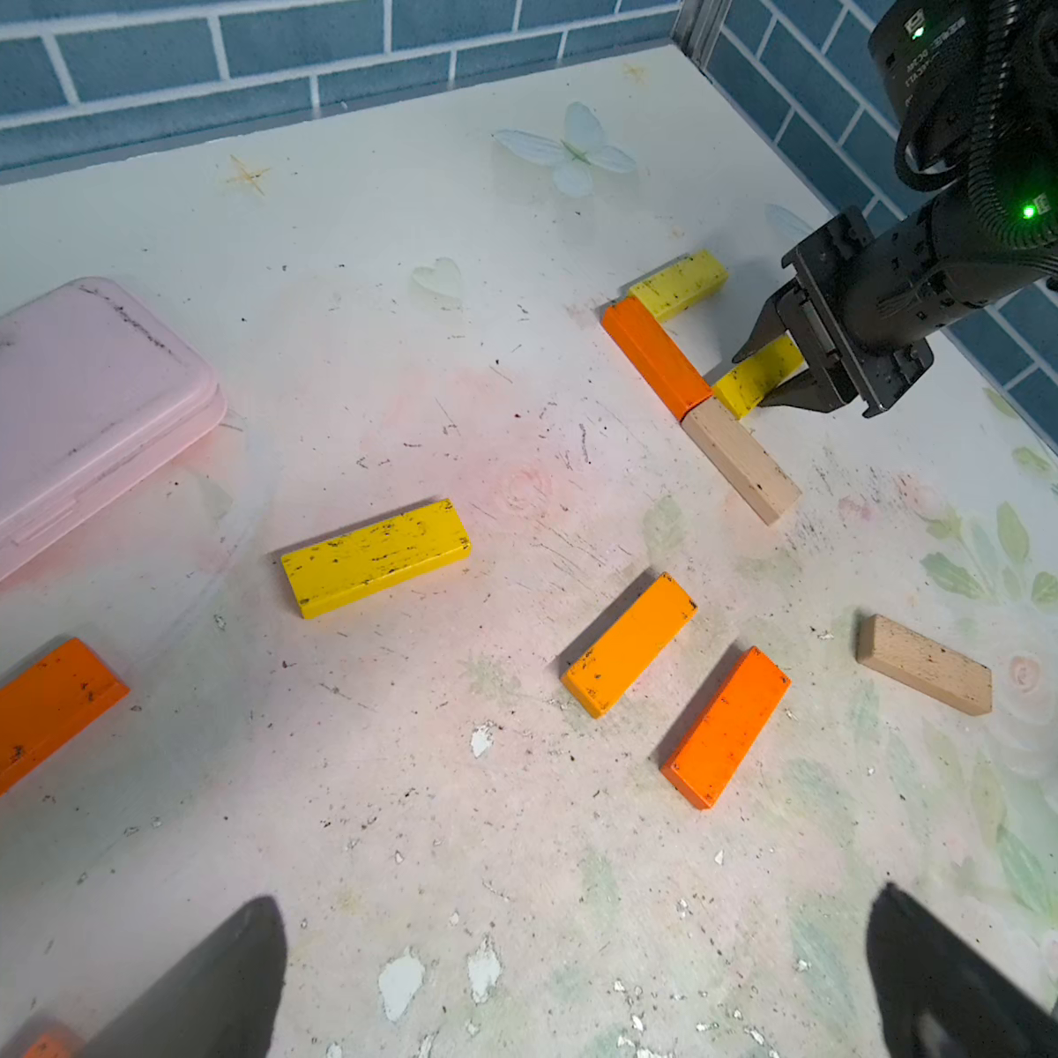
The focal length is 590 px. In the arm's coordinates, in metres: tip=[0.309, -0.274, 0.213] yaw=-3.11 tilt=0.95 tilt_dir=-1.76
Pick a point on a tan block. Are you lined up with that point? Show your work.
Tan block: at (741, 462)
Spot straight below the gripper: (448, 878)
Offset right in the image ≈ 0.166 m
Offset up in the image ≈ 0.224 m
Image right, in the arm's axes = (cos(yaw), sin(yaw)) = (cos(-3.11), sin(-3.11)) = (-1.000, -0.032)
Image up, in the arm's axes = (-sin(yaw), cos(yaw)) = (0.032, -1.000)
Move = offset right * image right + offset up * image up = 0.166 * (-1.000, -0.032) + 0.224 * (0.032, -1.000) = (-0.159, -0.229) m
Target = tip + move = (0.309, -0.274) + (-0.159, -0.229) = (0.150, -0.503) m
Distance to move = sqrt((-0.159)^2 + (-0.229)^2) = 0.279 m
Lined up (within 0.02 m)? 0.279 >= 0.02, so no
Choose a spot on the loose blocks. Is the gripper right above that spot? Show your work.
Loose blocks: at (375, 557)
Spot straight below the gripper: (448, 878)
Offset right in the image ≈ -0.050 m
Offset up in the image ≈ 0.136 m
Image right, in the arm's axes = (cos(yaw), sin(yaw)) = (cos(-3.11), sin(-3.11)) = (-1.000, -0.032)
Image up, in the arm's axes = (-sin(yaw), cos(yaw)) = (0.032, -1.000)
Move = offset right * image right + offset up * image up = -0.050 * (-1.000, -0.032) + 0.136 * (0.032, -1.000) = (0.054, -0.134) m
Target = tip + move = (0.309, -0.274) + (0.054, -0.134) = (0.363, -0.408) m
Distance to move = sqrt(0.054^2 + (-0.134)^2) = 0.144 m
Lined up (within 0.02 m)? 0.144 >= 0.02, so no
